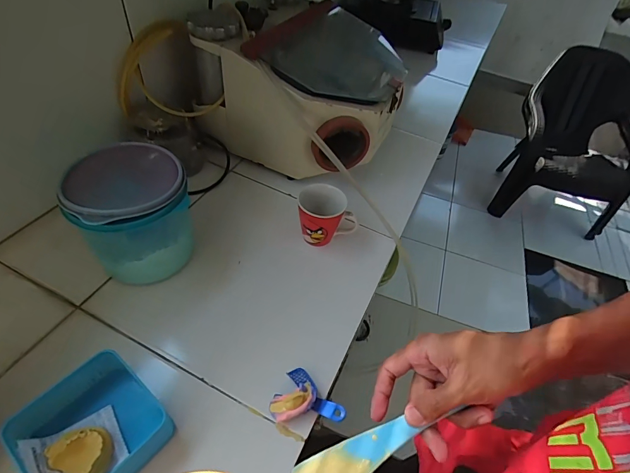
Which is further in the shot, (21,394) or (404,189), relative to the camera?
(404,189)

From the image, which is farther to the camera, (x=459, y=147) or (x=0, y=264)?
(x=459, y=147)

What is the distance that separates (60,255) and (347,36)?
0.823 metres

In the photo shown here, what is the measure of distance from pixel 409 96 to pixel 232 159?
935mm

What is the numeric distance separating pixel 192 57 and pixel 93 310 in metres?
0.495

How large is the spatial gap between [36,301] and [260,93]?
0.507m

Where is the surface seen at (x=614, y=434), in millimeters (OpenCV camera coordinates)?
(188, 124, 226)

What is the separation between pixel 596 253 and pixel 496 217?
1.808 feet

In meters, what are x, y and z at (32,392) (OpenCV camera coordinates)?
(-0.376, 0.207, 0.478)

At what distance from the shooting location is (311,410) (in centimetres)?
48.6

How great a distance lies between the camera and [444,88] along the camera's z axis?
1371mm

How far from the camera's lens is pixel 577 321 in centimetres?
31.1

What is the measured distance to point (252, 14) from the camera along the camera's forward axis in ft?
2.380

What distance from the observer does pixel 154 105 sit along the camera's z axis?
27.88 inches

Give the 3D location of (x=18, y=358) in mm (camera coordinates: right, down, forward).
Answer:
(-410, 168, 495)

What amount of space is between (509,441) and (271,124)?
0.627 meters

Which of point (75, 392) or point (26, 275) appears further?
point (26, 275)

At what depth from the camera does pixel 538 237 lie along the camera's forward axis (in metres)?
2.011

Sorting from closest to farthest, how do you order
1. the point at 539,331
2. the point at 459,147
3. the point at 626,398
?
the point at 626,398, the point at 539,331, the point at 459,147

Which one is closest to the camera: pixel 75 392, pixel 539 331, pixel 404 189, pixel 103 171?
pixel 539 331

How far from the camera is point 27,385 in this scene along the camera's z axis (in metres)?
0.480

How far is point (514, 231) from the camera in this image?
2028 mm

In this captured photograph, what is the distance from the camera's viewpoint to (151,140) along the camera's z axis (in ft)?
2.297
